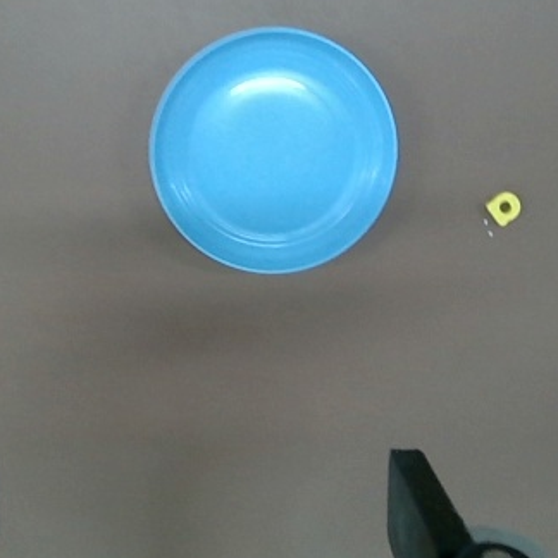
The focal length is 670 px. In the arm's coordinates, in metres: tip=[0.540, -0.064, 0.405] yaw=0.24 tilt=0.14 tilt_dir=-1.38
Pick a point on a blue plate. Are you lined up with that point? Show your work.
Blue plate: at (274, 148)
Where the gripper would land: (226, 177)
Offset right in the picture ≈ 0.041 m
Offset up in the picture ≈ 0.023 m
Picture right, in the arm's axes = (cos(yaw), sin(yaw)) = (cos(0.24), sin(0.24)) = (0.971, 0.238)
Picture up, in the arm's axes = (-sin(yaw), cos(yaw)) = (-0.238, 0.971)
Move = offset right × picture right + offset up × picture up = 0.041 × (0.971, 0.238) + 0.023 × (-0.238, 0.971) = (0.034, 0.032) m
New position = tip + move = (0.540, -0.064) + (0.034, 0.032) = (0.574, -0.032) m
Distance to move = √(0.034² + 0.032²) = 0.047 m
Lined up (within 0.02 m)? 0.047 ≥ 0.02, so no
